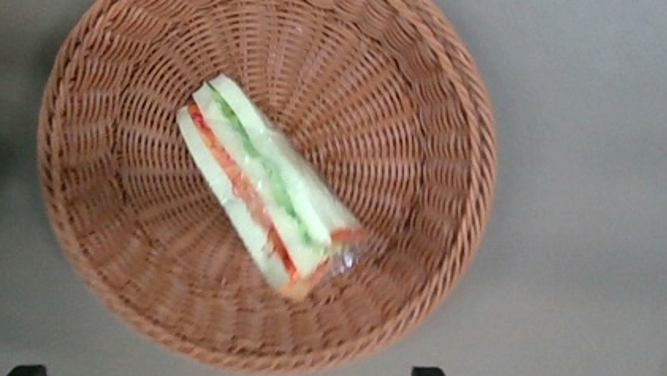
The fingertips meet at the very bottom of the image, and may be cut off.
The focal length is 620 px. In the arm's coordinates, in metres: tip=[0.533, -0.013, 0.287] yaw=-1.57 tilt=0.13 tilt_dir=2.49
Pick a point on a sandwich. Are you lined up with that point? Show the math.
Sandwich: at (268, 188)
Spot straight below the gripper: (284, 176)
Error right in the picture ≈ -0.009 m
Error up in the picture ≈ -0.006 m
Picture right, in the arm's axes = (cos(yaw), sin(yaw)) = (cos(-1.57), sin(-1.57)) = (0.001, -1.000)
Picture up, in the arm's axes = (-sin(yaw), cos(yaw)) = (1.000, 0.001)
Move = error right · picture right + error up · picture up = -0.009 · (0.001, -1.000) + (-0.006) · (1.000, 0.001) = (-0.006, 0.009) m
Goal = tip + move = (0.533, -0.013) + (-0.006, 0.009) = (0.527, -0.004) m
Length of the move = √((-0.006)² + 0.009²) = 0.011 m
Lined up (within 0.02 m)? 0.011 < 0.02, so yes
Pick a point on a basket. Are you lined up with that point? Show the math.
Basket: at (103, 75)
Spot straight below the gripper: (284, 176)
Error right in the picture ≈ -0.122 m
Error up in the picture ≈ 0.053 m
Picture right, in the arm's axes = (cos(yaw), sin(yaw)) = (cos(-1.57), sin(-1.57)) = (0.001, -1.000)
Picture up, in the arm's axes = (-sin(yaw), cos(yaw)) = (1.000, 0.001)
Move = error right · picture right + error up · picture up = -0.122 · (0.001, -1.000) + 0.053 · (1.000, 0.001) = (0.053, 0.122) m
Goal = tip + move = (0.533, -0.013) + (0.053, 0.122) = (0.586, 0.109) m
Length of the move = √(0.053² + 0.122²) = 0.133 m
Lined up (within 0.02 m)? 0.133 ≥ 0.02, so no
